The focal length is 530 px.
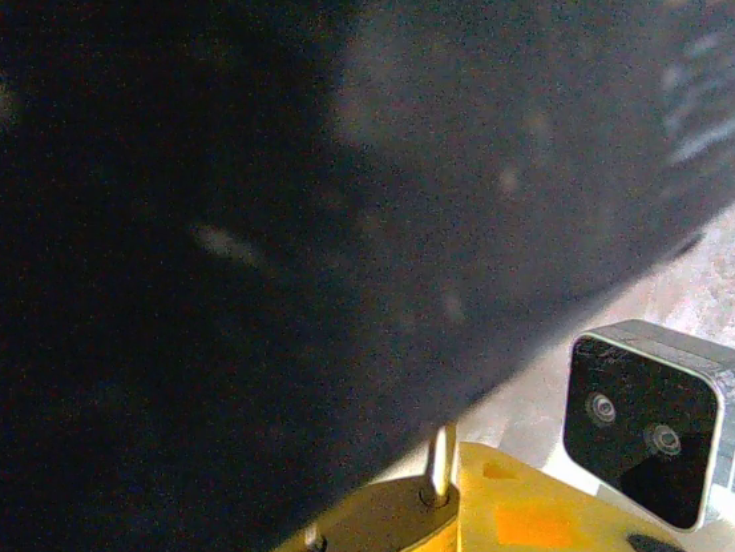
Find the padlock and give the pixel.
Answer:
(374, 536)

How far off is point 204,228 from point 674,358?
11.4cm

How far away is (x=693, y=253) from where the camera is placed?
0.859ft

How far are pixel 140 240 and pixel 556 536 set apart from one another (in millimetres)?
83

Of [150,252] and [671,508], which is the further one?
[671,508]

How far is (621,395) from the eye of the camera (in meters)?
0.138

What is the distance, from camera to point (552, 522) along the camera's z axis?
7.0cm

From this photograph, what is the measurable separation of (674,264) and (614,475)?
0.482ft

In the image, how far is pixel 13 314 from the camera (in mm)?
85

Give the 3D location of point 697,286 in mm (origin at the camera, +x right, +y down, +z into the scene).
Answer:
(174, 6, 275)

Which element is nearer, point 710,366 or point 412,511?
point 412,511

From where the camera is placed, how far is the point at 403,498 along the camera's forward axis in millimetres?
84

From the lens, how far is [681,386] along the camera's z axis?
0.123m

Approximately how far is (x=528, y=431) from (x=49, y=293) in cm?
16.8

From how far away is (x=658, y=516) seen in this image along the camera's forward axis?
0.132m

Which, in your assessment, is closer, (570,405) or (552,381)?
(570,405)

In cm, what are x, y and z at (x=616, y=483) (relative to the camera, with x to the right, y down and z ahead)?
(6.8, 5.7, 14.2)

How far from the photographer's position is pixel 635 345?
0.136m
